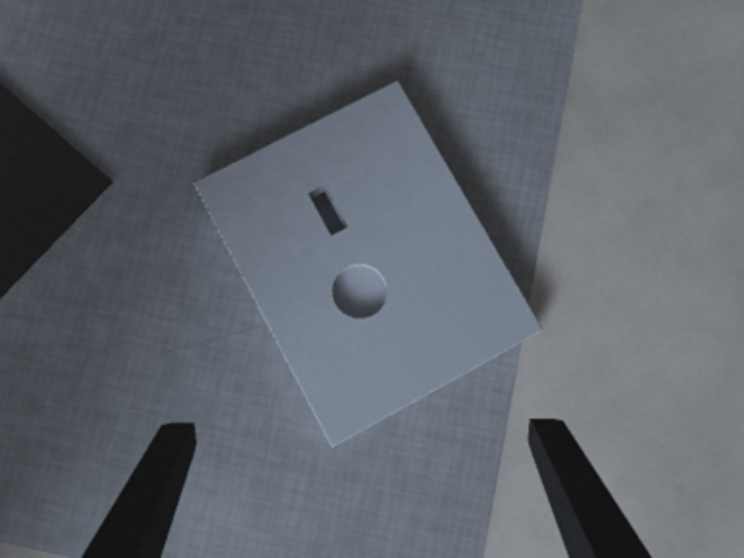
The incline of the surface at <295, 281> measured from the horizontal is 0 deg.
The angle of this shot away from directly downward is 10 deg.
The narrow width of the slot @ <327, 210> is 0.9 centimeters.
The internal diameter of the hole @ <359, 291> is 2.5 centimeters.
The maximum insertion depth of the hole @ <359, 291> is 0.5 centimeters.
